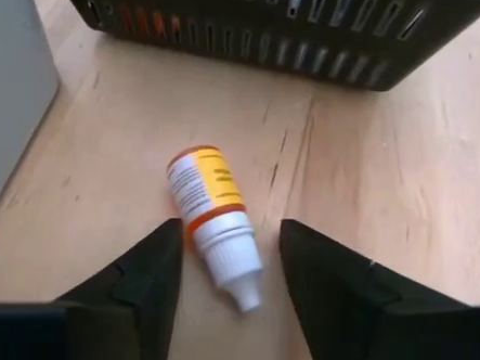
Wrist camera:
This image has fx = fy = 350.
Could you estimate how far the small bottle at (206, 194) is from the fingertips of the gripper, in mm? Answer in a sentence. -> The distance separating the small bottle at (206, 194) from the fingertips is 18 mm.
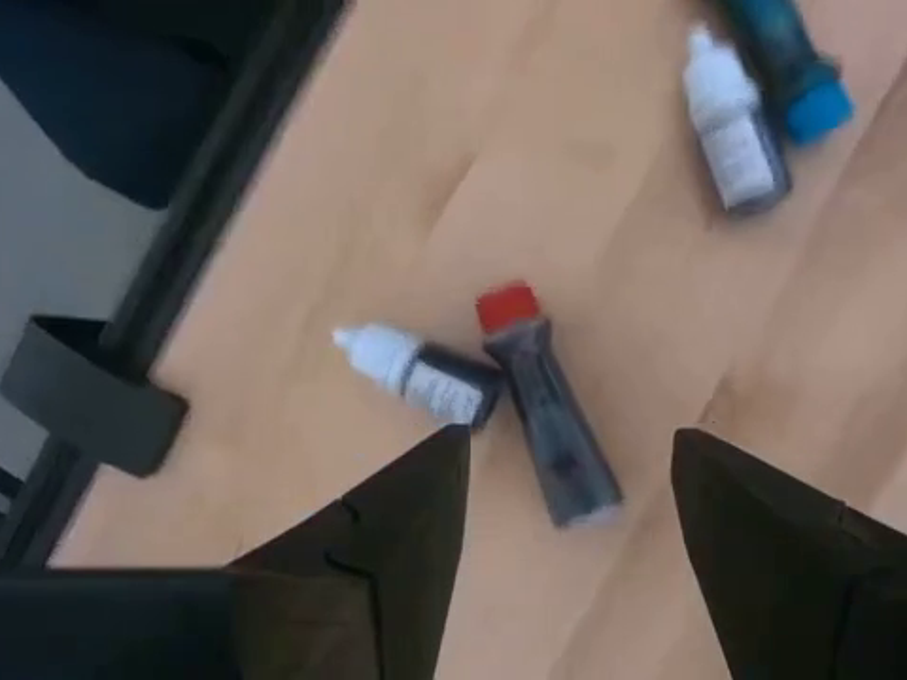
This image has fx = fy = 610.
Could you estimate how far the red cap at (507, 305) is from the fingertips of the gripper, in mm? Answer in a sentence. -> The distance separating the red cap at (507, 305) from the fingertips is 62 mm.
